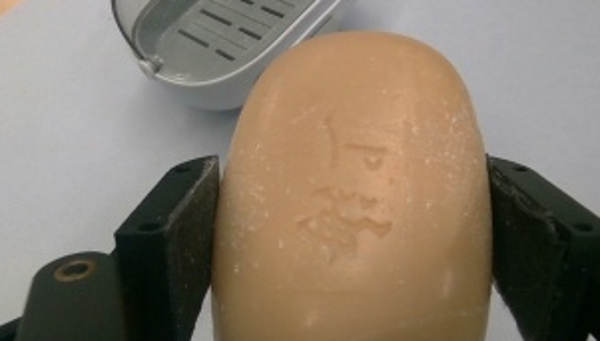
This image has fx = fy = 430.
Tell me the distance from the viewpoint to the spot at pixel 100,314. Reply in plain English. Along the camera's viewing axis, the spot at pixel 100,314 is 6.1 centimetres out.
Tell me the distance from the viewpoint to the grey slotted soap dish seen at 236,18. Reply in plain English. Along the camera's viewing axis, the grey slotted soap dish seen at 236,18 is 22.6 centimetres out.
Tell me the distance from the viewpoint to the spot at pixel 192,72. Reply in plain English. Along the camera's viewing axis, the spot at pixel 192,72 is 20.2 centimetres out.
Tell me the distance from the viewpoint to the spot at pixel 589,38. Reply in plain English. Along the camera's viewing axis, the spot at pixel 589,38 is 24.3 centimetres out.
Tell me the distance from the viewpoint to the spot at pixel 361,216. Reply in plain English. Along the camera's viewing axis, the spot at pixel 361,216 is 7.7 centimetres out.
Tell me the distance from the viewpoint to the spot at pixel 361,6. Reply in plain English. Along the camera's viewing axis, the spot at pixel 361,6 is 26.4 centimetres out.
